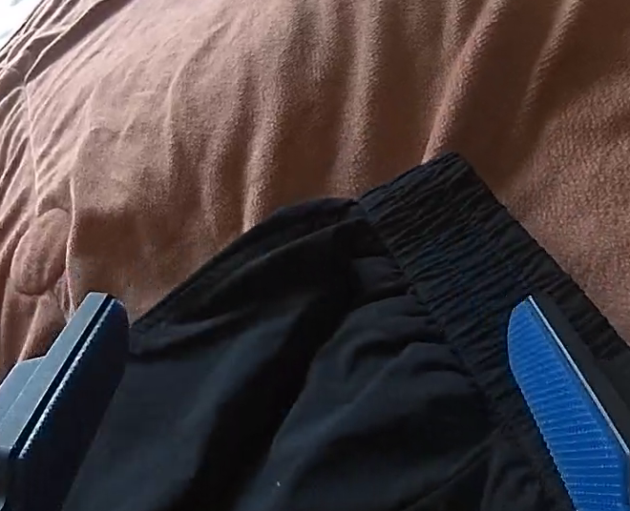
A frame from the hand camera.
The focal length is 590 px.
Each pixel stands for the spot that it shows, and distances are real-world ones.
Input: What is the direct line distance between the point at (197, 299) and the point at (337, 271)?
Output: 0.055 metres.
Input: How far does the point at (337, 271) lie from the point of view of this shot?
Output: 0.222 metres.
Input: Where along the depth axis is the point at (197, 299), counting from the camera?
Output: 0.230 metres.
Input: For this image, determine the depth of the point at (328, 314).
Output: 0.215 metres.
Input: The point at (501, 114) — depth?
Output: 0.252 metres.
